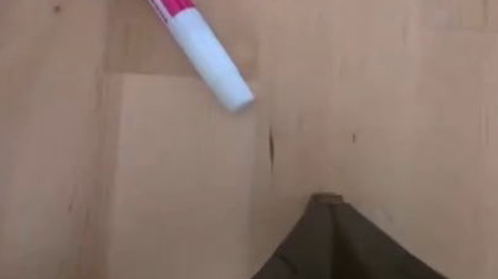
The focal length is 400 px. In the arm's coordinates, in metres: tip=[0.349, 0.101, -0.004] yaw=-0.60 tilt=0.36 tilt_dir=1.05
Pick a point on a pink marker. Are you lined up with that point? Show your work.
Pink marker: pixel (173, 1)
Going straight down, the gripper lands at: (329, 215)
Error right in the picture ~ -0.042 m
Error up in the picture ~ 0.058 m
Picture right, in the arm's axes = (cos(yaw), sin(yaw)) = (cos(-0.60), sin(-0.60)) = (0.825, -0.565)
Picture up, in the arm's axes = (-sin(yaw), cos(yaw)) = (0.565, 0.825)
Move = error right * picture right + error up * picture up = -0.042 * (0.825, -0.565) + 0.058 * (0.565, 0.825) = (-0.002, 0.072) m
Target = tip + move = (0.349, 0.101) + (-0.002, 0.072) = (0.347, 0.173) m
Length of the move = sqrt((-0.002)**2 + 0.072**2) = 0.072 m
Lined up (within 0.02 m)? 0.072 >= 0.02, so no
